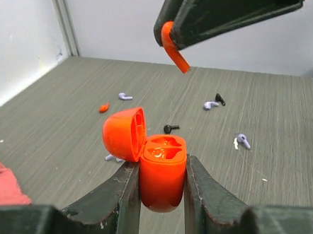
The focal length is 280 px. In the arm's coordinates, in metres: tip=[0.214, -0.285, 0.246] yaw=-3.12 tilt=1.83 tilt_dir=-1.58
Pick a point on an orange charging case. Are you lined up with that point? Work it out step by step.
Orange charging case: pixel (163, 171)
Going straight down, the gripper lands at: (160, 160)
Offset right in the picture ≈ 0.003 m
Offset up in the picture ≈ -0.029 m
Picture right, in the arm's axes = (cos(yaw), sin(yaw)) = (cos(-3.12), sin(-3.12)) = (-1.000, -0.022)
Picture up, in the arm's axes = (-sin(yaw), cos(yaw)) = (0.022, -1.000)
Move = offset right × picture right + offset up × picture up = 0.003 × (-1.000, -0.022) + (-0.029) × (0.022, -1.000) = (-0.004, 0.029) m
New position = tip + move = (0.214, -0.285) + (-0.004, 0.029) = (0.210, -0.256) m
Length of the move = √((-0.004)² + 0.029²) = 0.029 m
Lined up (within 0.02 m)? 0.029 ≥ 0.02, so no
